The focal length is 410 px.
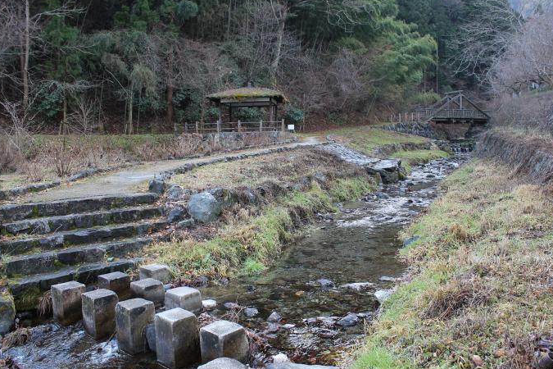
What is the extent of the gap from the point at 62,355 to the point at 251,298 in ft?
7.08

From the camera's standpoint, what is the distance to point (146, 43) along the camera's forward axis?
22256 mm

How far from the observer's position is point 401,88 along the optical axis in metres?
37.3

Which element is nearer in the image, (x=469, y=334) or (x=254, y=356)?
(x=469, y=334)

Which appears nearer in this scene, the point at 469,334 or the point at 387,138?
the point at 469,334

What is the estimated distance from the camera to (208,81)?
24765 millimetres

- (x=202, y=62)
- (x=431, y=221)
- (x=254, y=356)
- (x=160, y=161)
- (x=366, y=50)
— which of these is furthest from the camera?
(x=366, y=50)

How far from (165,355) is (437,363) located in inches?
89.7

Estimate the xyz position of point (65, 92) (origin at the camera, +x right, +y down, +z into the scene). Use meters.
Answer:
(-10.81, -4.71, 20.95)

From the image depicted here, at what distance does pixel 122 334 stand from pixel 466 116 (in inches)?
1535

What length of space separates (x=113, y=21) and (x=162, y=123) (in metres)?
6.39

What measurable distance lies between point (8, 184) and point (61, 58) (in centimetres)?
1551

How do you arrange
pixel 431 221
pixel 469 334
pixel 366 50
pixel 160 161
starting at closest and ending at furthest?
pixel 469 334
pixel 431 221
pixel 160 161
pixel 366 50

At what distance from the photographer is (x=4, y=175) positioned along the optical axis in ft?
34.0

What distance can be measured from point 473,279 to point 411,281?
1.10m

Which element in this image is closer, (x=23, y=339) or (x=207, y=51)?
(x=23, y=339)

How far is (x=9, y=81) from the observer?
69.9 feet

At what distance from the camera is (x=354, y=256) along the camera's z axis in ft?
22.5

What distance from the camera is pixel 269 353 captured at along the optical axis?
12.5 ft

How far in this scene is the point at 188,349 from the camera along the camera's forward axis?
3659 millimetres

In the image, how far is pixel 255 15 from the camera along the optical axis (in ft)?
90.5

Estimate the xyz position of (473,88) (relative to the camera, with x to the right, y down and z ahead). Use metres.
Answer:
(23.83, -11.52, 49.19)

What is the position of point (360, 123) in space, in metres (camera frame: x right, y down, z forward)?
(7.32, -5.29, 35.40)
